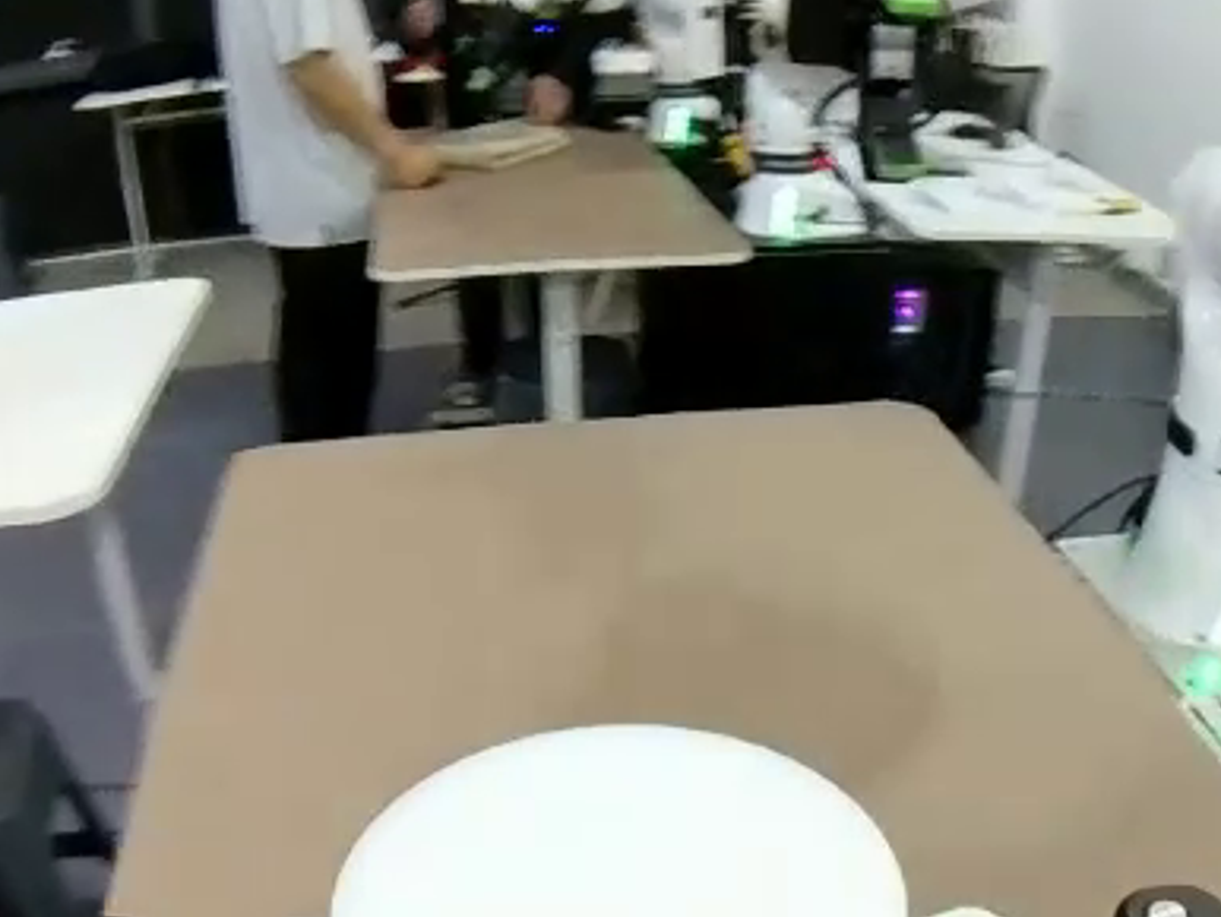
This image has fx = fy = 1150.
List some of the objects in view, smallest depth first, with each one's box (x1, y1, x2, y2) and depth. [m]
1. white table: [867, 142, 1177, 503], 1.978 m
2. white table: [73, 79, 225, 278], 4.040 m

